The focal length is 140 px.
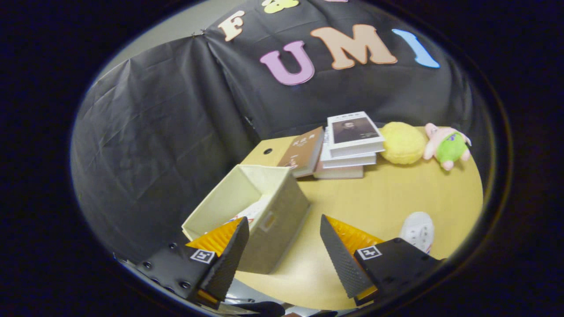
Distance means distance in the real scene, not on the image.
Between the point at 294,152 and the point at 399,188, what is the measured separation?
400 mm

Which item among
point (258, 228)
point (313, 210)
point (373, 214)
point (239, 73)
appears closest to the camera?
point (258, 228)

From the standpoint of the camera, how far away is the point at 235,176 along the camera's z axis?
400 mm

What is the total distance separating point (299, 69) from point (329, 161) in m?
0.647

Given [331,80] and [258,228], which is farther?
[331,80]

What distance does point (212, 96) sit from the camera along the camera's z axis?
786mm

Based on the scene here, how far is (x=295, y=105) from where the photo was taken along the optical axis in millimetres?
834

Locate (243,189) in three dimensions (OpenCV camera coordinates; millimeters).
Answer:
(-129, 88, 420)

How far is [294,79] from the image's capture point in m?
0.709

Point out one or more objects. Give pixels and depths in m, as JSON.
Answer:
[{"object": "tabletop", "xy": [396, 194], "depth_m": 0.293}]

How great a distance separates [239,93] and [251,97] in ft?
0.331

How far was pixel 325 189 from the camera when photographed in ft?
1.366

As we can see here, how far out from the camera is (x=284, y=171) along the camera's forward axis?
0.303 metres

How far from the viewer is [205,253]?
62mm

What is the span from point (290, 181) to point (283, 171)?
2.9cm

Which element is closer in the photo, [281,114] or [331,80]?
[331,80]

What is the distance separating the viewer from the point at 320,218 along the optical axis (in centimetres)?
34.6

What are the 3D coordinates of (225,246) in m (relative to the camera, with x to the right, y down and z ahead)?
(-0.044, 0.069, 0.083)
